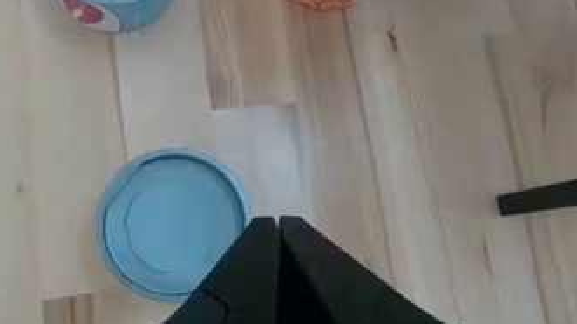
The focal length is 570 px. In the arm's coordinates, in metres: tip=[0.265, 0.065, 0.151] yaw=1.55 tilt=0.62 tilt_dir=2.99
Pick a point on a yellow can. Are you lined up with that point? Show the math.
Yellow can: pixel (173, 222)
Going straight down, the gripper lands at: (214, 274)
Error right in the image ≈ -0.019 m
Error up in the image ≈ 0.021 m
Image right, in the arm's axes = (cos(yaw), sin(yaw)) = (cos(1.55), sin(1.55)) = (0.021, 1.000)
Image up, in the arm's axes = (-sin(yaw), cos(yaw)) = (-1.000, 0.021)
Move = error right * image right + error up * image up = -0.019 * (0.021, 1.000) + 0.021 * (-1.000, 0.021) = (-0.021, -0.019) m
Target = tip + move = (0.265, 0.065) + (-0.021, -0.019) = (0.244, 0.046) m
Length of the move = sqrt((-0.021)^2 + (-0.019)^2) = 0.028 m
Lined up (within 0.02 m)? 0.028 >= 0.02, so no
